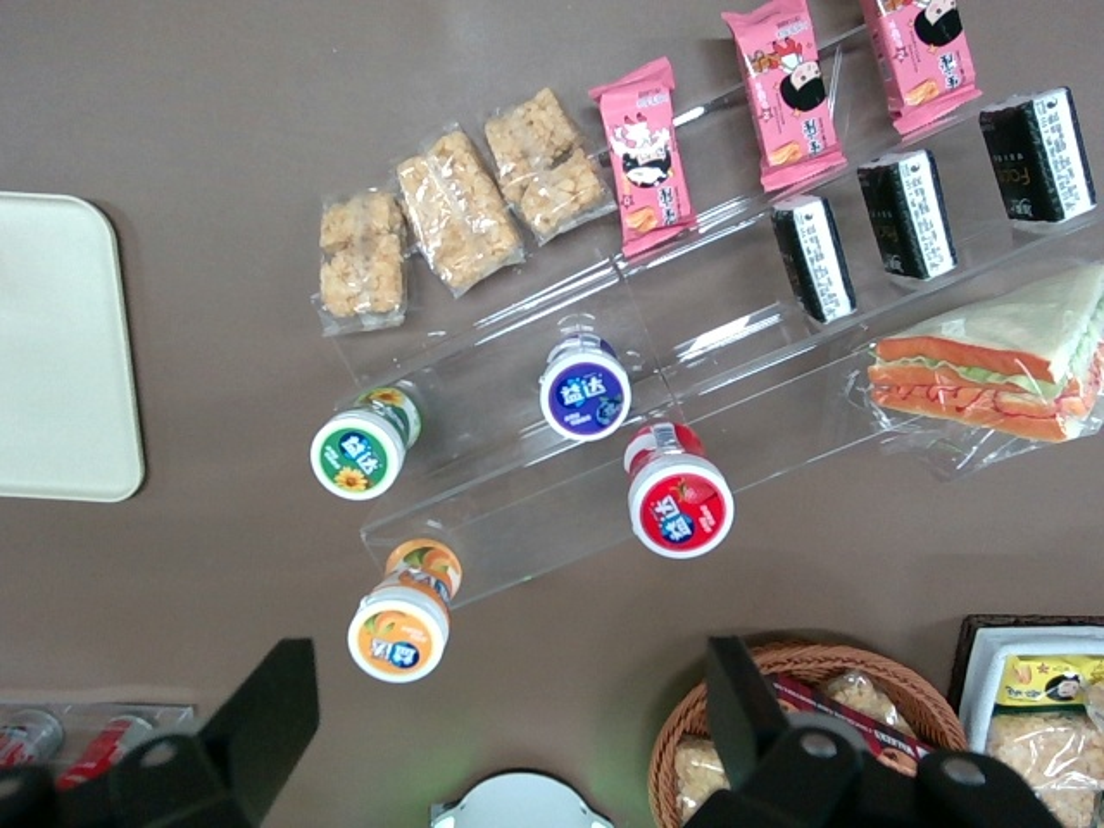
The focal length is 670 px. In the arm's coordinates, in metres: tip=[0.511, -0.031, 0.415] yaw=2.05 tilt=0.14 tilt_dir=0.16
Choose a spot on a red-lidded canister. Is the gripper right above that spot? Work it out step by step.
Red-lidded canister: at (678, 501)
Going straight down, the gripper lands at: (563, 394)
Gap right in the picture ~ 0.062 m
Gap up in the picture ~ -0.045 m
Picture right, in the arm's axes = (cos(yaw), sin(yaw)) = (cos(2.05), sin(2.05)) = (-0.461, 0.887)
Picture up, in the arm's axes = (-sin(yaw), cos(yaw)) = (-0.887, -0.461)
Move = gap right * picture right + gap up * picture up = 0.062 * (-0.461, 0.887) + (-0.045) * (-0.887, -0.461) = (0.011, 0.076) m
New position = tip + move = (0.511, -0.031) + (0.011, 0.076) = (0.522, 0.045) m
Distance to move = sqrt(0.011**2 + 0.076**2) = 0.077 m
Lined up (within 0.02 m)? 0.077 >= 0.02, so no
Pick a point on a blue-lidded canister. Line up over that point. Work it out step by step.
Blue-lidded canister: at (585, 387)
Going straight down, the gripper lands at: (563, 394)
Gap right in the picture ~ 0.013 m
Gap up in the picture ~ 0.003 m
Picture right, in the arm's axes = (cos(yaw), sin(yaw)) = (cos(2.05), sin(2.05)) = (-0.461, 0.887)
Picture up, in the arm's axes = (-sin(yaw), cos(yaw)) = (-0.887, -0.461)
Move = gap right * picture right + gap up * picture up = 0.013 * (-0.461, 0.887) + 0.003 * (-0.887, -0.461) = (-0.009, 0.010) m
New position = tip + move = (0.511, -0.031) + (-0.009, 0.010) = (0.502, -0.021) m
Distance to move = sqrt((-0.009)**2 + 0.010**2) = 0.013 m
Lined up already (within 0.02 m)? 0.013 < 0.02, so yes
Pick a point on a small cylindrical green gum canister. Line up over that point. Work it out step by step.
Small cylindrical green gum canister: at (364, 447)
Going straight down, the gripper lands at: (563, 394)
Gap right in the picture ~ -0.123 m
Gap up in the picture ~ -0.032 m
Picture right, in the arm's axes = (cos(yaw), sin(yaw)) = (cos(2.05), sin(2.05)) = (-0.461, 0.887)
Picture up, in the arm's axes = (-sin(yaw), cos(yaw)) = (-0.887, -0.461)
Move = gap right * picture right + gap up * picture up = -0.123 * (-0.461, 0.887) + (-0.032) * (-0.887, -0.461) = (0.085, -0.094) m
New position = tip + move = (0.511, -0.031) + (0.085, -0.094) = (0.596, -0.125) m
Distance to move = sqrt(0.085**2 + (-0.094)**2) = 0.127 m
Lined up already (within 0.02 m)? 0.127 >= 0.02, so no
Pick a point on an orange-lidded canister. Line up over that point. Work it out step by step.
Orange-lidded canister: at (402, 625)
Going straight down, the gripper lands at: (563, 394)
Gap right in the picture ~ -0.090 m
Gap up in the picture ~ -0.118 m
Picture right, in the arm's axes = (cos(yaw), sin(yaw)) = (cos(2.05), sin(2.05)) = (-0.461, 0.887)
Picture up, in the arm's axes = (-sin(yaw), cos(yaw)) = (-0.887, -0.461)
Move = gap right * picture right + gap up * picture up = -0.090 * (-0.461, 0.887) + (-0.118) * (-0.887, -0.461) = (0.146, -0.025) m
New position = tip + move = (0.511, -0.031) + (0.146, -0.025) = (0.657, -0.056) m
Distance to move = sqrt(0.146**2 + (-0.025)**2) = 0.148 m
Lined up already (within 0.02 m)? 0.148 >= 0.02, so no
